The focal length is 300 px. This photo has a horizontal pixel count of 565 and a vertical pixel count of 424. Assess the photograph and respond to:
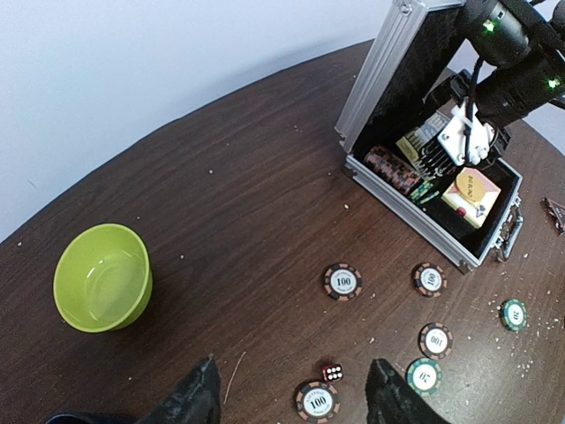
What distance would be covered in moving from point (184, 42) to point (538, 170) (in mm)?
644

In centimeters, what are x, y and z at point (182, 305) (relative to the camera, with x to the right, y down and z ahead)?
(-11.1, 8.6, 28.5)

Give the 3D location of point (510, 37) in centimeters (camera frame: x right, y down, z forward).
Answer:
(18.8, -15.7, 17.2)

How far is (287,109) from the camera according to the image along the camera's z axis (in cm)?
45.0

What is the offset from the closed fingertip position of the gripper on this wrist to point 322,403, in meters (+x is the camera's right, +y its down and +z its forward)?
(0.029, 0.113, 0.144)

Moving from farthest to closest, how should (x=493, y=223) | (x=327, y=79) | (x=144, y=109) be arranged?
(x=327, y=79) > (x=144, y=109) > (x=493, y=223)

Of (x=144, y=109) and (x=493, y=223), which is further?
(x=144, y=109)

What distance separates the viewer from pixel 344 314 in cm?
28.7

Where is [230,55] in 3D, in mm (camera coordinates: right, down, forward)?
(-97, -272, 429)

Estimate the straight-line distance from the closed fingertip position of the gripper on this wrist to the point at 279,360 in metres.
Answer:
0.187

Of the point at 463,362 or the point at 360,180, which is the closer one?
the point at 463,362

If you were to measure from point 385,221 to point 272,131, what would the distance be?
0.207 meters

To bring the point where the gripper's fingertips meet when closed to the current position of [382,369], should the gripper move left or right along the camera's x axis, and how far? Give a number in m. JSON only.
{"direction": "right", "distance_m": 0.027}

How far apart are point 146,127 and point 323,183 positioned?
0.935ft

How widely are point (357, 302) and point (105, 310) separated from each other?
267 millimetres

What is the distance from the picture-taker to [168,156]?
1.281 feet

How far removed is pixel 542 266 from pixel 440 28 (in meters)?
0.346

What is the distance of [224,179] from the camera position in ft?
1.217

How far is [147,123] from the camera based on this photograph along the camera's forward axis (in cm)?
40.7

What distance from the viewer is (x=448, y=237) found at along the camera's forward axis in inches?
11.95

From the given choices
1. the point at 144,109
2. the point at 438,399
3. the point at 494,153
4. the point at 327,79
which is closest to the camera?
the point at 438,399

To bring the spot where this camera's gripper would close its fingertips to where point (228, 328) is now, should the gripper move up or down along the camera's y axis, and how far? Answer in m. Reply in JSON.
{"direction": "down", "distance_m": 0.052}

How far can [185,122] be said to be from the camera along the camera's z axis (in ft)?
1.407

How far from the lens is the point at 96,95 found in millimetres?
320

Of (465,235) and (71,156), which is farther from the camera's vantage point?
(71,156)

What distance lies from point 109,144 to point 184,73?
0.158 m

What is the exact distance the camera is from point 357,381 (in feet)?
0.827
